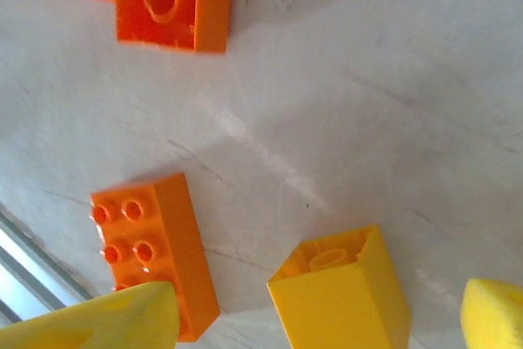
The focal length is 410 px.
Question: If you nudge a selection box from the orange brick near (153, 252) to the yellow lego near (340, 325) on this image using arrow keys, do you press left or right?
Answer: right

Question: In a photo editor, should I drag the orange brick near (153, 252) right or left to bring it horizontally closer to the yellow lego near (340, 325)?
Answer: right

Question: Which of the orange brick near (153, 252) or the yellow lego near (340, 325) leaves more empty space between itself and the bottom of the image?
Answer: the orange brick

